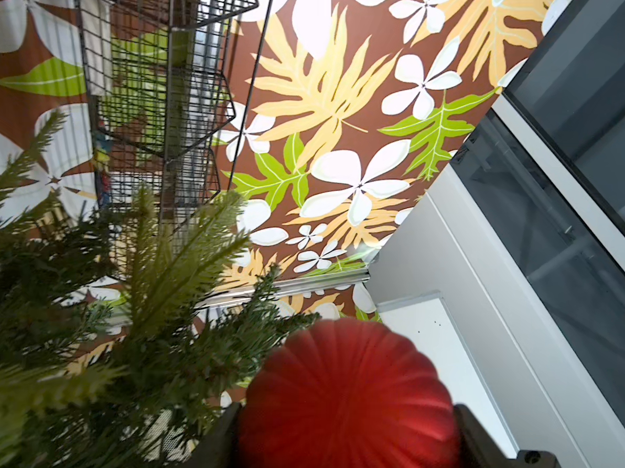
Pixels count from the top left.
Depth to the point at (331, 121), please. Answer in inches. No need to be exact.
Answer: 23 inches
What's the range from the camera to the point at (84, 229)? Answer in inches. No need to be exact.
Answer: 8 inches
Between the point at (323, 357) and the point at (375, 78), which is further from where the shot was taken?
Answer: the point at (375, 78)
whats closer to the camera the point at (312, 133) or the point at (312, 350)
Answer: the point at (312, 350)
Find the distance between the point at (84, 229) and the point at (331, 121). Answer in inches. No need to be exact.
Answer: 17 inches
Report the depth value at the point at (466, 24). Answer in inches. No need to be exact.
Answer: 20 inches
